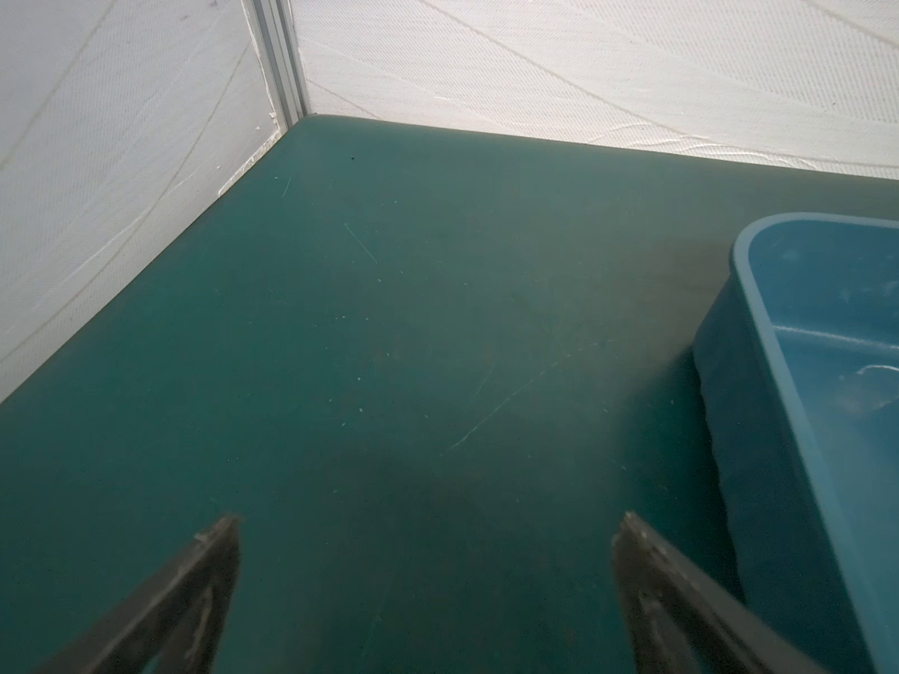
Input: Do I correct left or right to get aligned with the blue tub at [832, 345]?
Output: right
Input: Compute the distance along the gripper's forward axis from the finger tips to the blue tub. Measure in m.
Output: 0.115 m
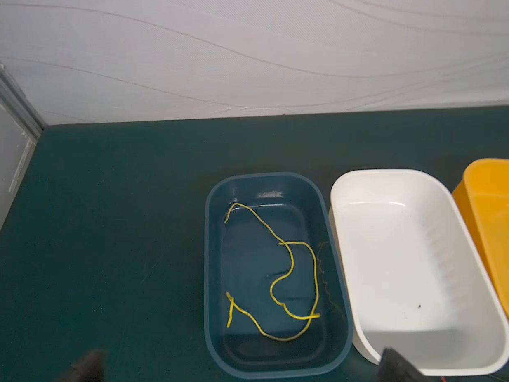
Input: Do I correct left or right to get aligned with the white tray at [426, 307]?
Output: right
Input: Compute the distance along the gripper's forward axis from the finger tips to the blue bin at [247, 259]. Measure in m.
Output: 0.277 m
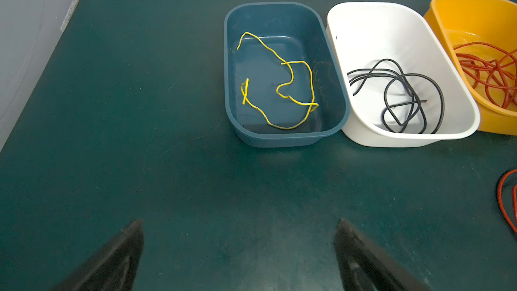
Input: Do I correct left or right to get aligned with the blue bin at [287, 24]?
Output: right
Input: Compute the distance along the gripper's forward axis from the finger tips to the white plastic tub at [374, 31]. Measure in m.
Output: 0.347 m
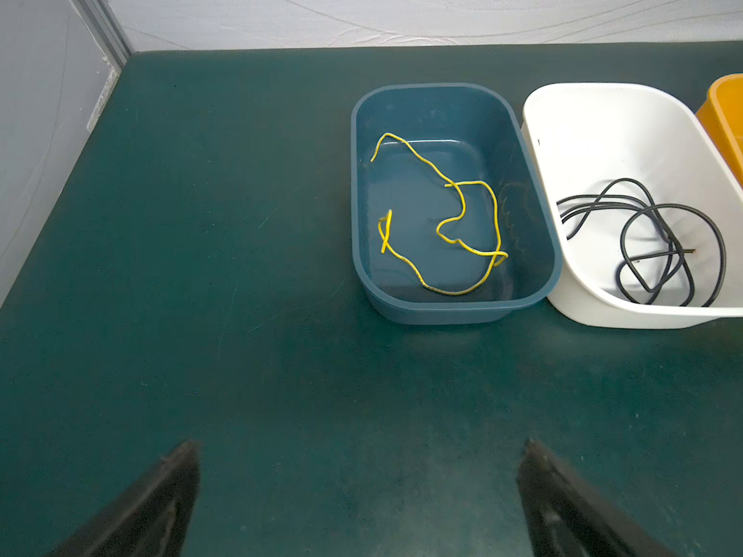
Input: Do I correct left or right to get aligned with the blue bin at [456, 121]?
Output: right
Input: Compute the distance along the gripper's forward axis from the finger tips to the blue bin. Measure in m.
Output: 0.346 m
